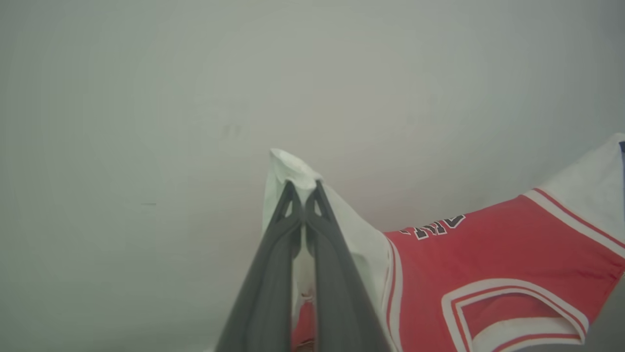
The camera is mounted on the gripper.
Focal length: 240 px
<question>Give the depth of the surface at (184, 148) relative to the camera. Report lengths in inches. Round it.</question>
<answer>roughly 12 in</answer>
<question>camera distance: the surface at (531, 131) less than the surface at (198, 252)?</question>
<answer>no</answer>
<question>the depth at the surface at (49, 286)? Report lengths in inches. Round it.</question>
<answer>roughly 13 in</answer>
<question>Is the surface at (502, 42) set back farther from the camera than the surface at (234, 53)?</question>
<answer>yes</answer>
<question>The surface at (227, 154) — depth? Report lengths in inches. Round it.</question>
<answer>roughly 13 in</answer>
